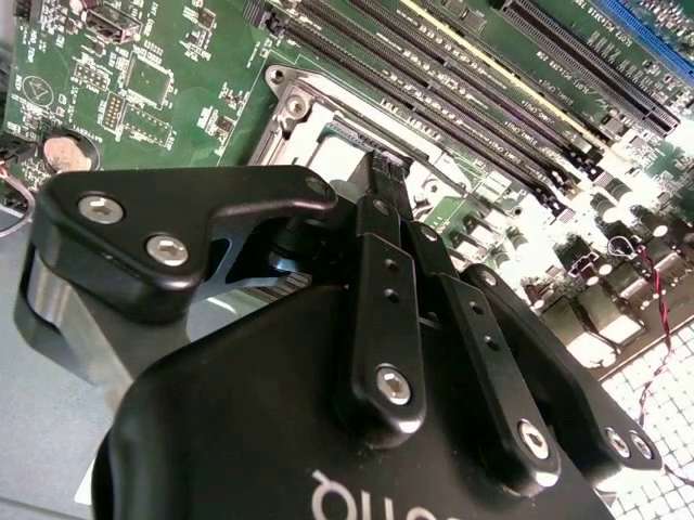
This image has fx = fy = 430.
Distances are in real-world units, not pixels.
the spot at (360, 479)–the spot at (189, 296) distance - 1.6in
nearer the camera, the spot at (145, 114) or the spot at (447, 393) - The spot at (447, 393)
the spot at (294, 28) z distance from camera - 6.4in
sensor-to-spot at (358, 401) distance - 2.5in
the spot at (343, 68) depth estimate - 6.7in
